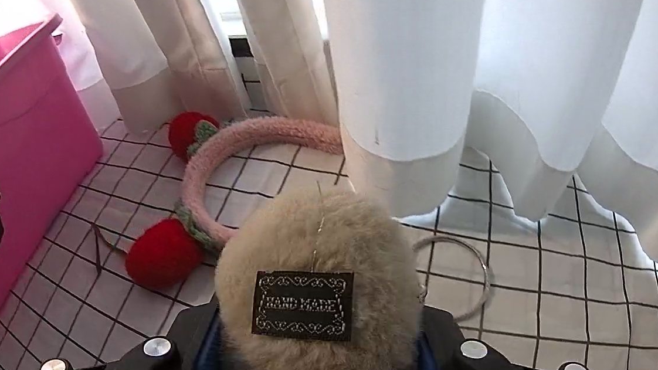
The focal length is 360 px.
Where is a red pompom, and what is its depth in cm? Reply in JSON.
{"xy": [183, 125], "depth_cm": 35.7}
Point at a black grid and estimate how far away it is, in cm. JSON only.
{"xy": [575, 287], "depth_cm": 23.8}
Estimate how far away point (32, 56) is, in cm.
25.5
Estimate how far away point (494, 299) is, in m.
0.247
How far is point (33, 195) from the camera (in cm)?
30.7
